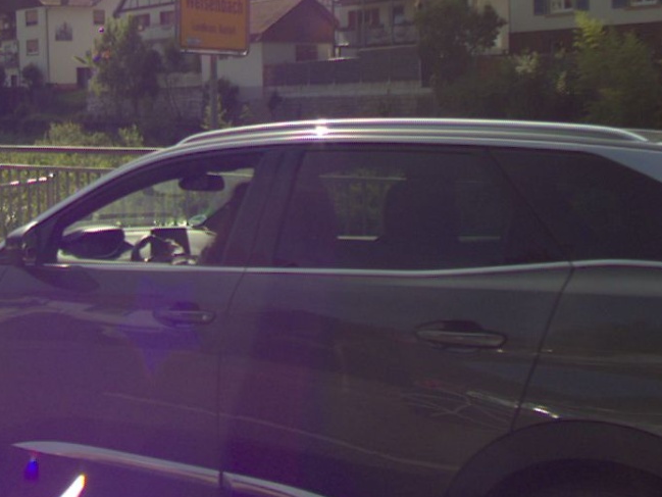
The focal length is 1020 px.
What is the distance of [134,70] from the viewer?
227 feet

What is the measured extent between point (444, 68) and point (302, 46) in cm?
1505

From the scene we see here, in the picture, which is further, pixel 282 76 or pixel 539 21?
pixel 282 76

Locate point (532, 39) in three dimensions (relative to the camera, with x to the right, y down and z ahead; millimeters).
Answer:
(9782, -10327, 54252)

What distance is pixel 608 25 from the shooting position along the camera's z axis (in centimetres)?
5193

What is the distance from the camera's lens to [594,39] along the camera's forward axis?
145 ft

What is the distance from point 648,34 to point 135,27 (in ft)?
113

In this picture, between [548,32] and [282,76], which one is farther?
[282,76]

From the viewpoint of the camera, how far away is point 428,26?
5218 centimetres

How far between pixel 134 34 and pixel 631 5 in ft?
110

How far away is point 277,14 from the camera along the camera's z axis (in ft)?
212

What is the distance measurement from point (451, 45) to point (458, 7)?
178cm

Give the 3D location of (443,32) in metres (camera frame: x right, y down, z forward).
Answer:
(5.27, -10.22, 51.12)

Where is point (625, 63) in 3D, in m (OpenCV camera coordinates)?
(11.50, -7.40, 44.62)

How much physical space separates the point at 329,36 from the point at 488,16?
16.6 meters

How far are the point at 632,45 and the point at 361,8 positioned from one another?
2291 cm

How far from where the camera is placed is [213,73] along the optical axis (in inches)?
2623

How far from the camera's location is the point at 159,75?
7145 centimetres

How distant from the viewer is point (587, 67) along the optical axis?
45.3m

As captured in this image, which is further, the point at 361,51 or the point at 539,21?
the point at 361,51

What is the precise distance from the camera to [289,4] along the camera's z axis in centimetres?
6550
